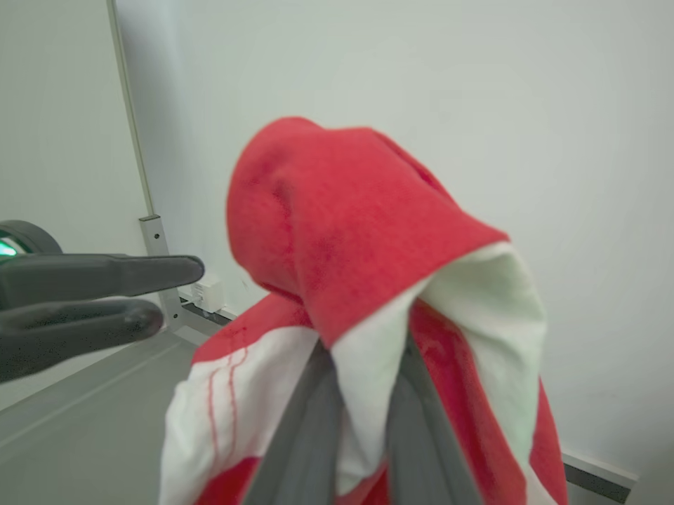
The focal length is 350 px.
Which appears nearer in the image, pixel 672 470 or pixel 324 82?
pixel 672 470

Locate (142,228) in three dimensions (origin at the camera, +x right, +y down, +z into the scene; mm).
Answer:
(-456, -55, 851)

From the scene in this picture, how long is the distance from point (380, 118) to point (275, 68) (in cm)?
24.9

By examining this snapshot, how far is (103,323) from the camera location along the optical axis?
97 millimetres

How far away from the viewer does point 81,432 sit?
2.396 ft

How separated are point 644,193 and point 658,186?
0.016 metres

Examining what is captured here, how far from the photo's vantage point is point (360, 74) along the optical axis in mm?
587

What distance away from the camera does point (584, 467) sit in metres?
0.522

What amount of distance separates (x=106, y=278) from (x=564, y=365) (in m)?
0.616

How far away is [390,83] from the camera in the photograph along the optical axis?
1.837 feet

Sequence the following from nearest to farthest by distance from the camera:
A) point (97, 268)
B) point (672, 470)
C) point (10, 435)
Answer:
point (97, 268)
point (672, 470)
point (10, 435)

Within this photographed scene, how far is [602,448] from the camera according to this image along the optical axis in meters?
0.507

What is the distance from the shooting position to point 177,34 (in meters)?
0.824

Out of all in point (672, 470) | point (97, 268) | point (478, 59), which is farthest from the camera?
point (478, 59)

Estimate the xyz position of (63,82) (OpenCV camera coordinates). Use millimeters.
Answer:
(-518, -323, 702)

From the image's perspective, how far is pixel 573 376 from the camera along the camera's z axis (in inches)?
19.91

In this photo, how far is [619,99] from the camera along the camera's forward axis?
388 millimetres

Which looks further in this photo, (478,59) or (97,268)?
(478,59)

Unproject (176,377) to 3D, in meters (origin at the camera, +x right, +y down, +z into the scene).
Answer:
(-0.404, 0.316, 0.874)

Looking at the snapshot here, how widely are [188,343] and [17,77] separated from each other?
0.623 metres

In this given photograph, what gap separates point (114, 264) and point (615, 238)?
544 millimetres

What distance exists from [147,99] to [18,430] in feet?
2.732

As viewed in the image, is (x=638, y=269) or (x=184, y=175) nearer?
(x=638, y=269)
